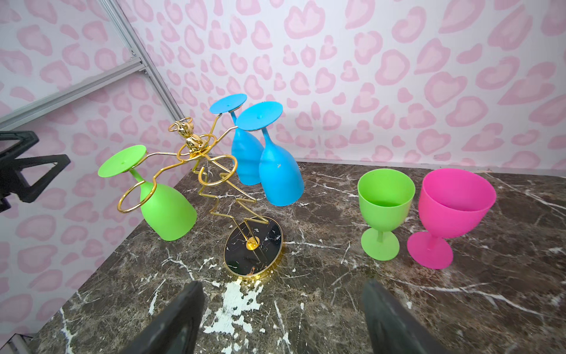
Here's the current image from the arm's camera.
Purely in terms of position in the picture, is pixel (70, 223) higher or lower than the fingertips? Higher
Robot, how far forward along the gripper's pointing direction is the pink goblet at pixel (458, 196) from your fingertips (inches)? 8.5
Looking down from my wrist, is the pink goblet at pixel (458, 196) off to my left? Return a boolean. False
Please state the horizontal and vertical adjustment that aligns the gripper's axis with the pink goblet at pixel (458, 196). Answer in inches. right: 11.7, then down: 3.3
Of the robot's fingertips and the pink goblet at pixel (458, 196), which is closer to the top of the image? The pink goblet at pixel (458, 196)
